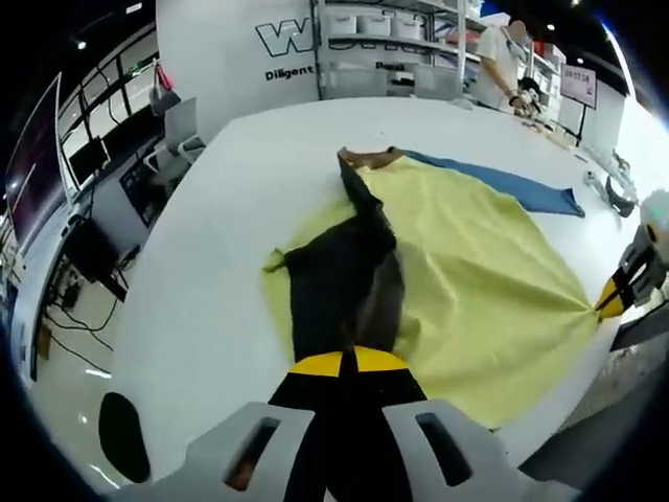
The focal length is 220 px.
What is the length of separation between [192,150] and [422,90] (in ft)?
7.146

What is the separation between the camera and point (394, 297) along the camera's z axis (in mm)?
164

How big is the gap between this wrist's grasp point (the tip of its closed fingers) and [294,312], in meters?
0.058

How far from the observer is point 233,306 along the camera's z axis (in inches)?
7.22

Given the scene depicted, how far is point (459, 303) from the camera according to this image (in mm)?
167

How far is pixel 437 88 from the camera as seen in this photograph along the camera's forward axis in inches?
66.19

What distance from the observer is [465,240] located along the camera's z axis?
0.214 metres

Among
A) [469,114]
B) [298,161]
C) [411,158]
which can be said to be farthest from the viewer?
[469,114]

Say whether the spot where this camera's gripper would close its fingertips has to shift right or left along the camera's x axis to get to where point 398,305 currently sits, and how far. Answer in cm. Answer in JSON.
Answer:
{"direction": "right", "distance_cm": 4.8}

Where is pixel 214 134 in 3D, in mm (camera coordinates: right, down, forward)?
(-1426, -1320, 1980)

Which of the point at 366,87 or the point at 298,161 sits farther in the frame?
the point at 366,87

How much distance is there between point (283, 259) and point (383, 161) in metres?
0.220

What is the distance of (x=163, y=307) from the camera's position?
0.181m

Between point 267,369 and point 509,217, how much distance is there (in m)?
0.332

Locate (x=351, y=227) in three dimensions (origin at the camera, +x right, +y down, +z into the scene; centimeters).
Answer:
(1.1, -2.2, 20.7)

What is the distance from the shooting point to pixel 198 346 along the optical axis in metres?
0.155

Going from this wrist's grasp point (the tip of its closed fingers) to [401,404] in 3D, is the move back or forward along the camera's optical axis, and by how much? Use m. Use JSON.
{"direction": "back", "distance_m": 0.065}

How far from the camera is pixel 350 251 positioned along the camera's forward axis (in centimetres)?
18.4

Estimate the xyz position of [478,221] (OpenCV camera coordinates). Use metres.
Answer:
(0.170, -0.036, 0.234)

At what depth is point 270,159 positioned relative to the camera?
0.394 meters

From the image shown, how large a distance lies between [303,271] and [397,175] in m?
0.203

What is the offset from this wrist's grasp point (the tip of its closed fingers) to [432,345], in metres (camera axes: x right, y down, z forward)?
(0.072, 0.022, 0.023)

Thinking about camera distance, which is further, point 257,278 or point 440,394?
point 257,278

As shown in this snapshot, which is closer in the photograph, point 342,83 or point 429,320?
point 429,320

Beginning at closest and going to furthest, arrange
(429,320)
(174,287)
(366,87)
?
1. (429,320)
2. (174,287)
3. (366,87)

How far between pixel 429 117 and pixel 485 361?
71.2 centimetres

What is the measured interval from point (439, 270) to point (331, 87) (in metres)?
1.971
